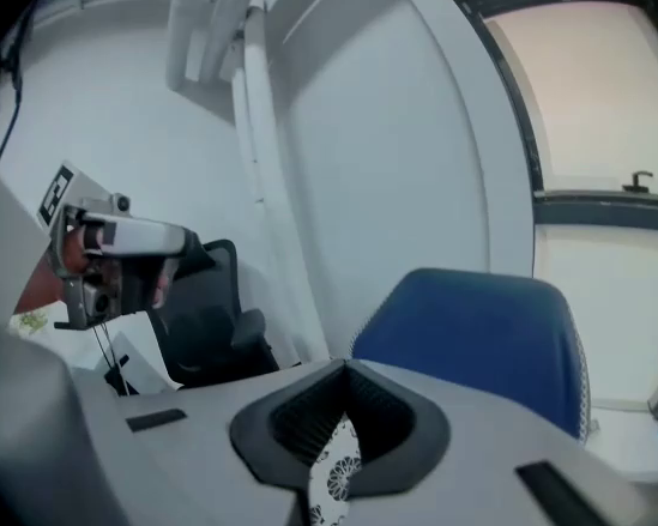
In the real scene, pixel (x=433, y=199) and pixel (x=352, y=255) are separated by 35.3 centimeters, point to point.
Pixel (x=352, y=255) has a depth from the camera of 67.5 centimeters.
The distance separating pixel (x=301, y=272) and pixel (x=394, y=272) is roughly 31.8 centimeters.
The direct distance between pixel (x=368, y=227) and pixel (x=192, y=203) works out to 89.4 centimeters.
